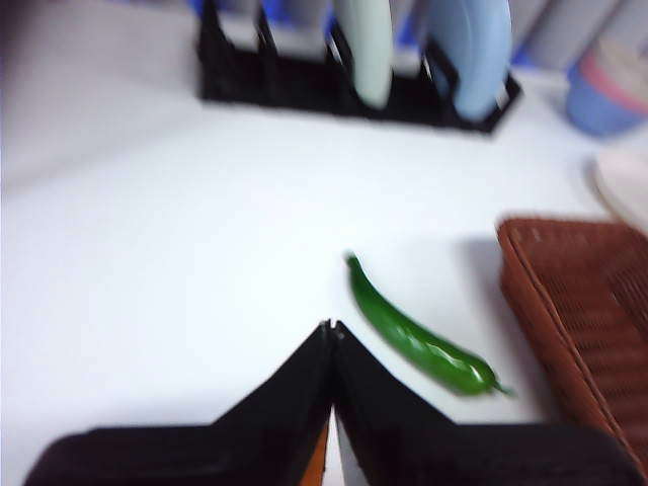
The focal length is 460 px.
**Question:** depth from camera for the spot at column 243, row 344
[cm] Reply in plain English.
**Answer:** From the lens, the spot at column 243, row 344 is about 34.3 cm away.

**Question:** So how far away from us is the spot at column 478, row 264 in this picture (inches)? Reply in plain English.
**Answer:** The spot at column 478, row 264 appears at a camera distance of 18.7 in.

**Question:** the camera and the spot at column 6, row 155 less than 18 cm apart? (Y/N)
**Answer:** N

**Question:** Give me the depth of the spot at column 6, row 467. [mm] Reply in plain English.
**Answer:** Relative to the camera, the spot at column 6, row 467 sits at a depth of 253 mm.

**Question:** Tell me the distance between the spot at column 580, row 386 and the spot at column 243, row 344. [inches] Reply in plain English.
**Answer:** The spot at column 243, row 344 lies at a distance from the spot at column 580, row 386 of about 9.3 in.

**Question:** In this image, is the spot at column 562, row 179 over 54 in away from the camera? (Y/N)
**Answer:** N

